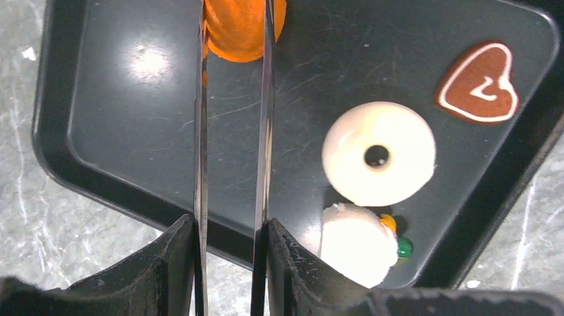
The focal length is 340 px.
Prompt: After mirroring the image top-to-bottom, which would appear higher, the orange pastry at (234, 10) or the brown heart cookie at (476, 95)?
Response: the brown heart cookie

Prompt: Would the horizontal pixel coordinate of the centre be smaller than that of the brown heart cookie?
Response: yes

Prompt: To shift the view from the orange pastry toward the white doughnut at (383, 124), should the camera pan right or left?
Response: right

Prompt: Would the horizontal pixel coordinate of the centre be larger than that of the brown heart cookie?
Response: no

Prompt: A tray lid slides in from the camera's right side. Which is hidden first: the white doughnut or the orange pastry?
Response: the white doughnut

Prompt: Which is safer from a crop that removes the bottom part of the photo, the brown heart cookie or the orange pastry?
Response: the orange pastry

